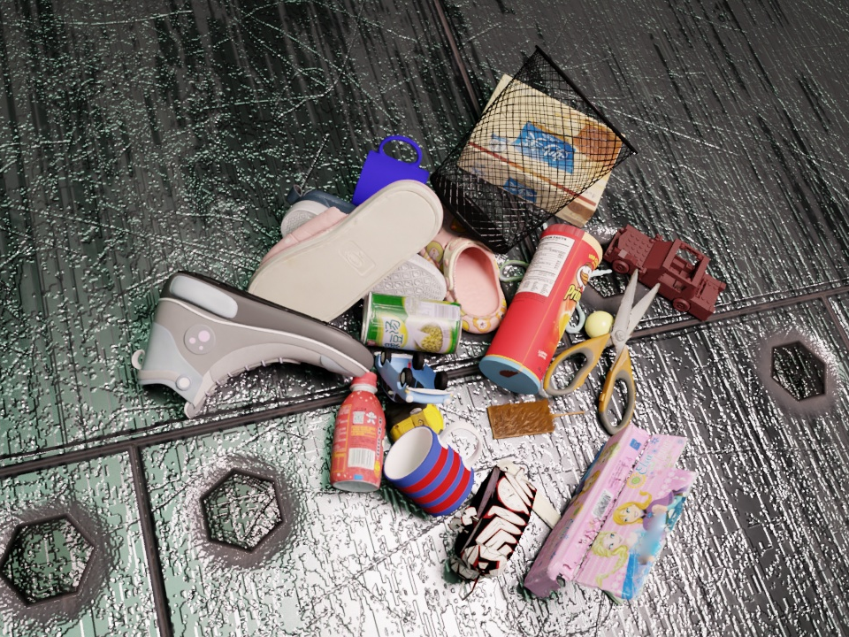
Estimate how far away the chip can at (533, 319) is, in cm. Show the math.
Opposite edges: (577, 227), (506, 389)
Actual span parallel to the image plane ≈ 22.7 cm
Apparent span = sqrt((577 - 506)^2 + (389 - 227)^2) = 177 px
Focal length ≈ 810 px
Distance from the camera = focal length * actual span / apparent span = 810 * 22.7 / 177 = 103.9 cm
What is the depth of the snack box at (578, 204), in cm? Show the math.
Opposite edges: (488, 101), (595, 210)
Actual span parallel to the image plane ≈ 22.3 cm
Apparent span = sqrt((595 - 488)^2 + (210 - 101)^2) = 153 px
Distance from the camera = focal length * actual span / apparent span = 810 * 22.3 / 153 = 118.1 cm
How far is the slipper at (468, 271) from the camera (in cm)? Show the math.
Opposite edges: (443, 208), (504, 315)
Actual span parallel to the image plane ≈ 16.1 cm
Apparent span = sqrt((504 - 443)^2 + (315 - 208)^2) = 123 px
Distance from the camera = focal length * actual span / apparent span = 810 * 16.1 / 123 = 106.0 cm
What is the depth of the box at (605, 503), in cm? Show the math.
Opposite edges: (634, 423), (543, 597)
Actual span parallel to the image plane ≈ 22.2 cm
Apparent span = sqrt((634 - 543)^2 + (597 - 423)^2) = 196 px
Distance from the camera = focal length * actual span / apparent span = 810 * 22.2 / 196 = 91.7 cm
